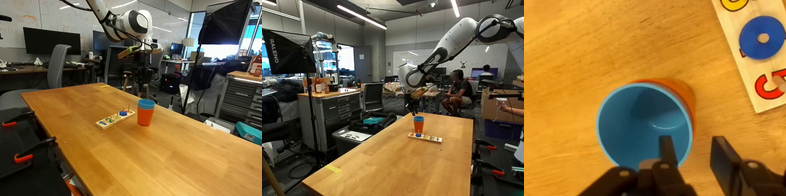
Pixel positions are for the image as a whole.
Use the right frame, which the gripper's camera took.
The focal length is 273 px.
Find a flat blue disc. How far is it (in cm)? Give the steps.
Location: (761, 49)
Opposite edges: (747, 23), (777, 52)
Size in the image = √((777 - 747)² + (52 - 23)²) = 42 px
Real size ≈ 3.8 cm
Depth = focal length × real size / size in the image = 273 × 3.8 / 42 = 24.7 cm
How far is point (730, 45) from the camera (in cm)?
26.3
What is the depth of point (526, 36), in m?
0.340
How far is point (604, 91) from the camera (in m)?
0.330
